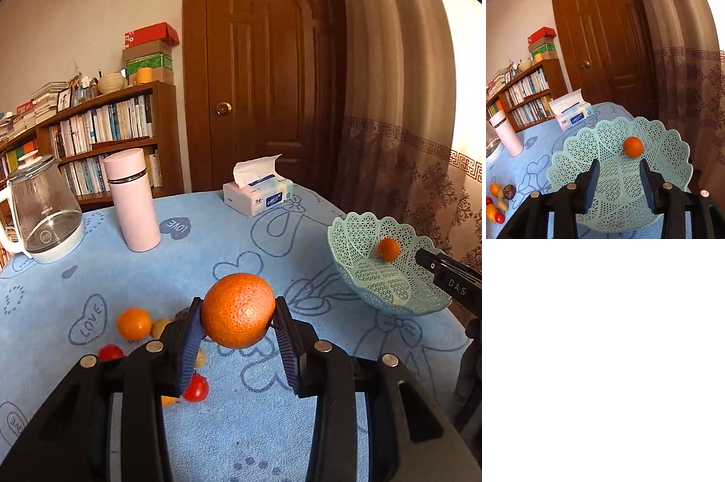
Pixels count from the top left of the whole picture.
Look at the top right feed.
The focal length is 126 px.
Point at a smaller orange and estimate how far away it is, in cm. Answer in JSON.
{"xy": [633, 146], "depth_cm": 21.8}
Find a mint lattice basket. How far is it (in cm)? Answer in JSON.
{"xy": [587, 144], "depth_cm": 23.8}
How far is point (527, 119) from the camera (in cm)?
114.1
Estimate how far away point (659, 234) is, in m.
0.110
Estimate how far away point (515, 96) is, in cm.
100.1
